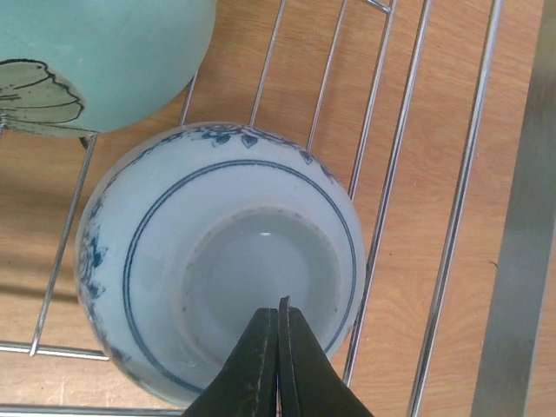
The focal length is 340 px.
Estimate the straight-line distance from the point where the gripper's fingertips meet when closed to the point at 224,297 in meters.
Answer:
0.02

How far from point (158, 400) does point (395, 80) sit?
0.23 meters

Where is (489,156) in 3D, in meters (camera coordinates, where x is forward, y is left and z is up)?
(0.241, -0.153, 0.035)

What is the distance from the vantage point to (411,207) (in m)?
0.22

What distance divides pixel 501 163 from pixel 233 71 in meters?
0.20

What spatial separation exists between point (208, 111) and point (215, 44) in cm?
3.5

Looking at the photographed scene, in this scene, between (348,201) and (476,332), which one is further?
(476,332)

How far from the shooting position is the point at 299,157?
11.9cm

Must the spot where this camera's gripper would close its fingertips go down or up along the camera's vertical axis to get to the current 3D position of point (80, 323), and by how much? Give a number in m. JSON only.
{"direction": "down", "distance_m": 0.020}

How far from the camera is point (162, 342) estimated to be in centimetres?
9.5

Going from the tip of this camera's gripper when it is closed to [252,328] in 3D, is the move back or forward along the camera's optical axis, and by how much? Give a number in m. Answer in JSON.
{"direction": "back", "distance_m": 0.019}

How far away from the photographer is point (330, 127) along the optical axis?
0.20m

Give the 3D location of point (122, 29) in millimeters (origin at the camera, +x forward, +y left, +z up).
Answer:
(100, 45, 52)

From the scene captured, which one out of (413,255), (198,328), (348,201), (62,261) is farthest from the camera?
(413,255)

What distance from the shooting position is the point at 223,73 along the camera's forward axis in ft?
0.58

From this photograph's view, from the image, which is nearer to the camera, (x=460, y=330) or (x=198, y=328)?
(x=198, y=328)

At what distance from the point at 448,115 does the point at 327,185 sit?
0.514 feet

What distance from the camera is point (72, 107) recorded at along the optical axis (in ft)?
0.36

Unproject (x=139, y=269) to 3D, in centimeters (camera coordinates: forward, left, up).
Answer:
(9.5, 3.8, -1.8)

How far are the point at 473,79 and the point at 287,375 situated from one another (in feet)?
0.83

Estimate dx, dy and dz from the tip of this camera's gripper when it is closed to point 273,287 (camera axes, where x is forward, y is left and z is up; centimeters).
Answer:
(0.7, 0.1, 0.9)

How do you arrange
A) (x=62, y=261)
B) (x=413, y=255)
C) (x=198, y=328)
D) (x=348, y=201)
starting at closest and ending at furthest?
(x=198, y=328), (x=348, y=201), (x=62, y=261), (x=413, y=255)

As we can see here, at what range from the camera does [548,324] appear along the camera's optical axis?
0.26 metres

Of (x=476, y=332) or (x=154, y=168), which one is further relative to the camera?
(x=476, y=332)

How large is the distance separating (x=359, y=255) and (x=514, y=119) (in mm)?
214

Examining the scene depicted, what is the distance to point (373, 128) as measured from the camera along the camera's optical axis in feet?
0.69

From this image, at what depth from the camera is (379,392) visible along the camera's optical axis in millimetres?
209
